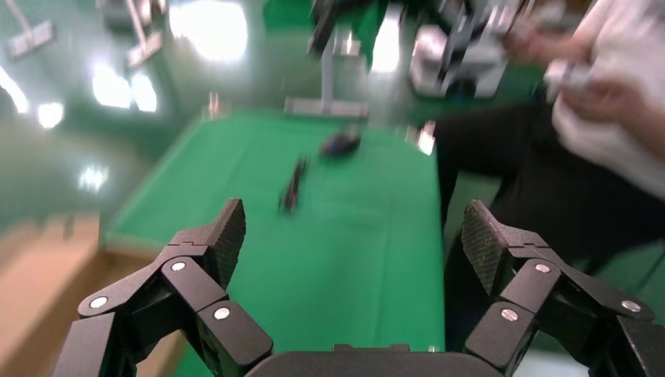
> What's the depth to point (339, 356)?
I'd estimate 0.070 m.
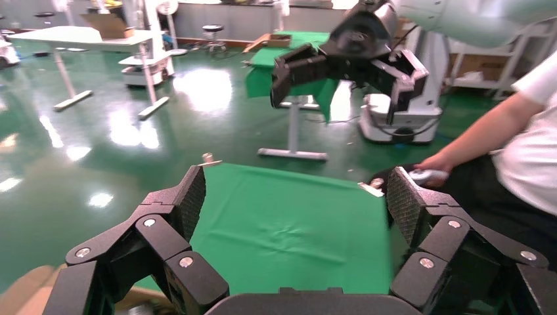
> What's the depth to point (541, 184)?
I'd estimate 0.563 m.
